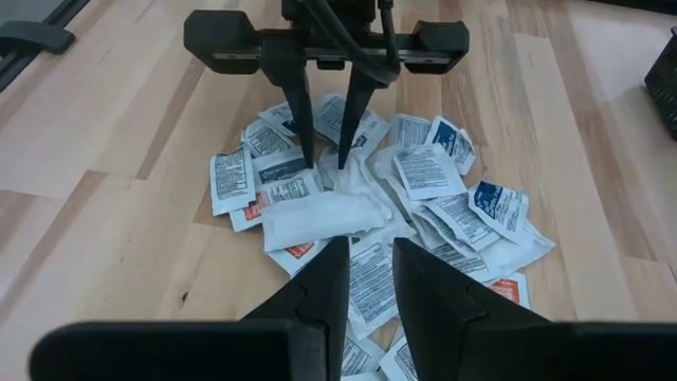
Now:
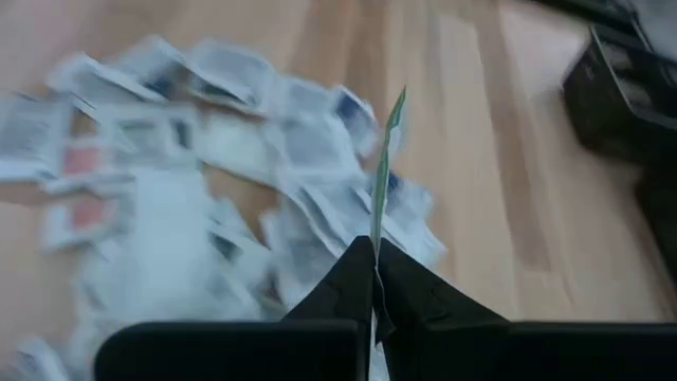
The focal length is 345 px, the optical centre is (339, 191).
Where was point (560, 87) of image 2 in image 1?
[642, 83]
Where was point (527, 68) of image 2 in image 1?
[605, 69]
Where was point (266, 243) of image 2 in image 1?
hidden
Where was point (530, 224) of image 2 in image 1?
[628, 218]
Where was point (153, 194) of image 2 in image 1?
[323, 219]
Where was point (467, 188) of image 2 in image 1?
[562, 191]
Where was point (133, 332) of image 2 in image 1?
on the gripper
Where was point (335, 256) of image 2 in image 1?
[465, 256]
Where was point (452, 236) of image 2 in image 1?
[555, 234]
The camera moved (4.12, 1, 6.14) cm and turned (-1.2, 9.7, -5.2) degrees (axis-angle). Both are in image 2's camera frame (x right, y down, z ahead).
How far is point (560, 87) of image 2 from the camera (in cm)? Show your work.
Match in image 1: (642, 83)
Lens distortion: small
Corrected for the turn = (642, 83) rotated by (1.2, -9.7, 5.2) degrees = (560, 111)
Parallax in y = 111 − 87 = 24 px
Pixels from centre = 111 − 191 = -80 px
Depth = (focal length × move down − pixels from centre × move ahead) ÷ parallax = (345 × 1 − (-80) × 6.14) ÷ 24 = (345 − (-491.2)) ÷ 24 = 836.2 ÷ 24 = 34.8 cm
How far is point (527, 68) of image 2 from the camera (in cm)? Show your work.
Match in image 1: (605, 69)
Lens distortion: small
Corrected for the turn = (605, 69) rotated by (1.2, -9.7, 5.2) degrees = (532, 94)
Parallax in y = 94 − 68 = 26 px
Pixels from centre = 94 − 191 = -97 px
Depth = (focal length × move down − pixels from centre × move ahead) ÷ parallax = (345 × 1 − (-97) × 6.14) ÷ 26 = (345 − (-595.58)) ÷ 26 = 940.58 ÷ 26 = 36.2 cm
